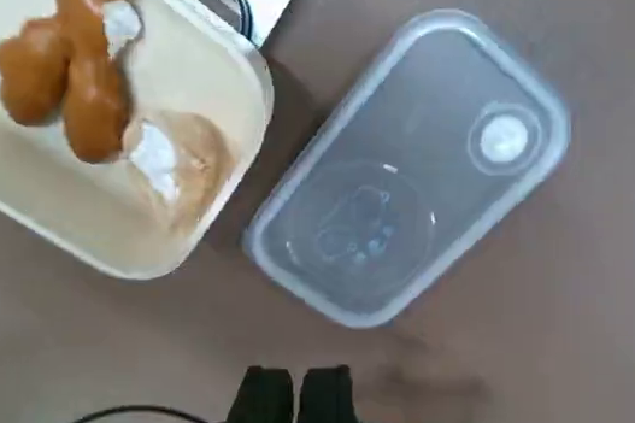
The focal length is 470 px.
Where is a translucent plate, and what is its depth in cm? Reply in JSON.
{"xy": [410, 166], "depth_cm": 27.2}
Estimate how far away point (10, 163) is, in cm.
21.6
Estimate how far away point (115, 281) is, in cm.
33.0
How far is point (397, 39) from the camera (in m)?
0.241
